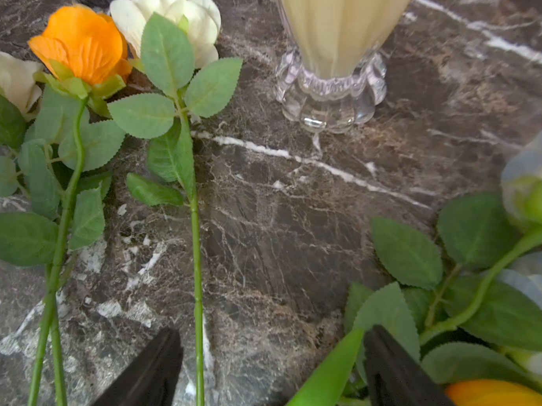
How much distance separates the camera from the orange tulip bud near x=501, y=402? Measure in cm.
It's roughly 12.5 cm from the lens.
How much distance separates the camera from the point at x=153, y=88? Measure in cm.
It's roughly 24.4 cm from the lens.
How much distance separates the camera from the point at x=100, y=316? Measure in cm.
It's roughly 19.3 cm from the lens.
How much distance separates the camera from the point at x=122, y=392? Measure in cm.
It's roughly 6.7 cm from the lens.
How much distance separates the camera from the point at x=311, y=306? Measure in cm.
It's roughly 18.1 cm from the lens.
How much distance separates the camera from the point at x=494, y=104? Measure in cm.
It's roughly 20.6 cm from the lens.
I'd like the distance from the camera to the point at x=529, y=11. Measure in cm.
22.4 cm from the camera.
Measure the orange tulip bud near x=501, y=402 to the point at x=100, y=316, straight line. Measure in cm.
Estimated: 23.9 cm.
